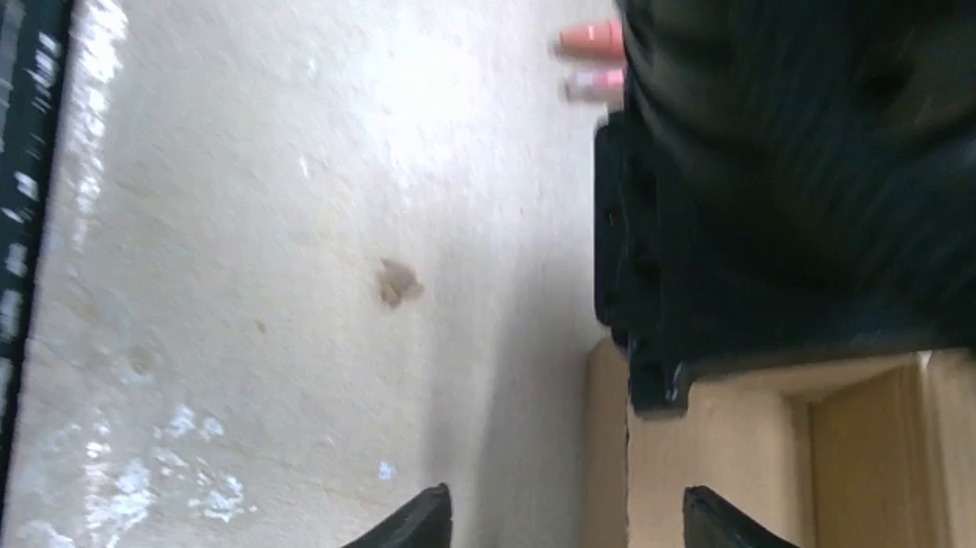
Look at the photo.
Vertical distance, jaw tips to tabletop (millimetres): 77
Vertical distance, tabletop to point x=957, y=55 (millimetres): 170
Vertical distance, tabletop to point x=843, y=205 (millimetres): 147
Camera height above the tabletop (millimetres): 219
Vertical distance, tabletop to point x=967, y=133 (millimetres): 162
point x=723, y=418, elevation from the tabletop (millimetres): 0
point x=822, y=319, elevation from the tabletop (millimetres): 127
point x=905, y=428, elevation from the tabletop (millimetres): 34
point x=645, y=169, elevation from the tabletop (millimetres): 98
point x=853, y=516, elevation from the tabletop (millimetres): 19
